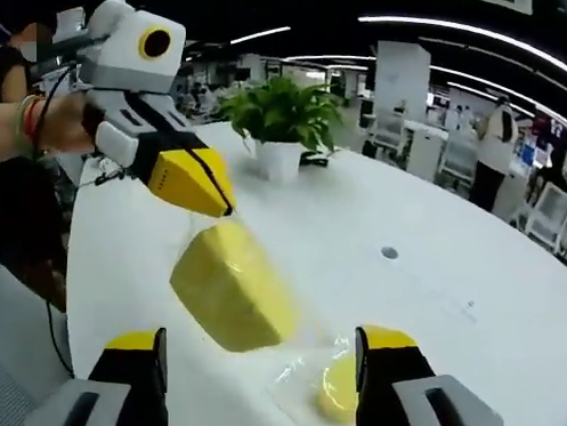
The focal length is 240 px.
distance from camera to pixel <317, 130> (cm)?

70.4 centimeters or so.

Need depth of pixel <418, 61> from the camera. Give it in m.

I'd estimate 3.912 meters.

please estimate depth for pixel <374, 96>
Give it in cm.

Looks like 463.7 centimeters.

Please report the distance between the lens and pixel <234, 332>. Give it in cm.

The depth is 14.4 centimeters.

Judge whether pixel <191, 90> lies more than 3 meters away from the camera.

yes

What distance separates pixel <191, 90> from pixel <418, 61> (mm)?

About 5301 millimeters.

